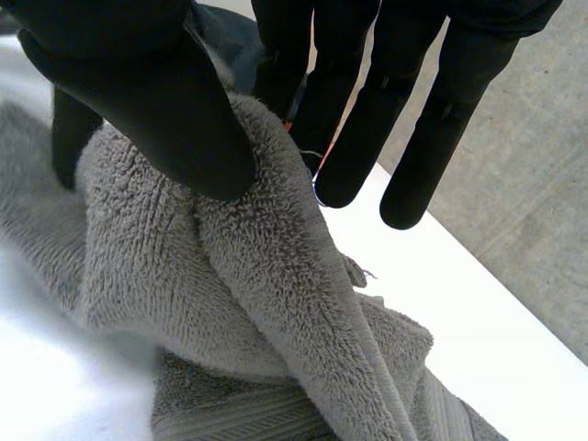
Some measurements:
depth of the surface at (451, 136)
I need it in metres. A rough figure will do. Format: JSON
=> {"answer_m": 0.13}
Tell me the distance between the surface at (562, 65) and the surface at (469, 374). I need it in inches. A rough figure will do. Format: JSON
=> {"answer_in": 21}
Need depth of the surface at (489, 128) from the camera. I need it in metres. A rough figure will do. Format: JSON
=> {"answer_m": 0.68}
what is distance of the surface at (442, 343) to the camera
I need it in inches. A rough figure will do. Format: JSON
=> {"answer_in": 16}
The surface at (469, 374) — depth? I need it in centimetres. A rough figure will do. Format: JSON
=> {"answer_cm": 38}
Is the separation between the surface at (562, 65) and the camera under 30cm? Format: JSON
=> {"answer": false}
